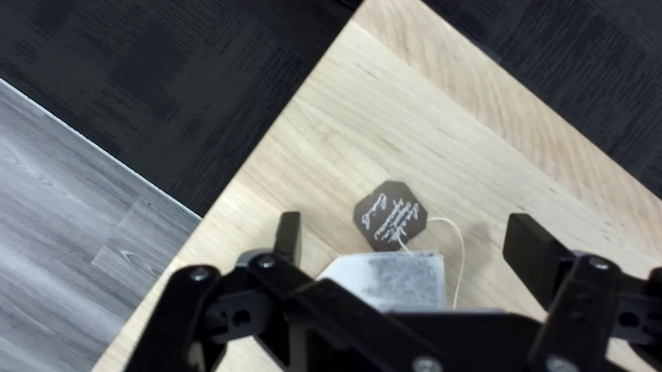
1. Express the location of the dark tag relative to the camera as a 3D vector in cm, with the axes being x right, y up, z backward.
(2.5, -1.1, -16.6)
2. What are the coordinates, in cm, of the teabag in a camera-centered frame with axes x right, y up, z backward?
(2.7, -4.0, -16.2)
